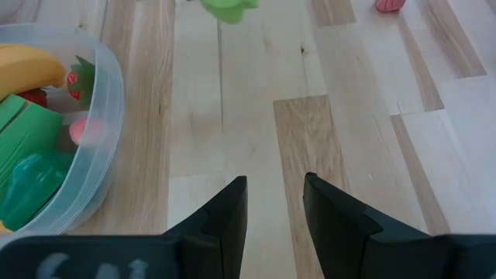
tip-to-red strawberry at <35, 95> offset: left 181 mm, up 23 mm, forward 100 mm
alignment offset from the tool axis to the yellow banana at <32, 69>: left 171 mm, up 43 mm
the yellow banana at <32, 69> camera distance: 183 mm
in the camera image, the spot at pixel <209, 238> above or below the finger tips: below
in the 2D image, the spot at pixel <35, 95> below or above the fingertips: above
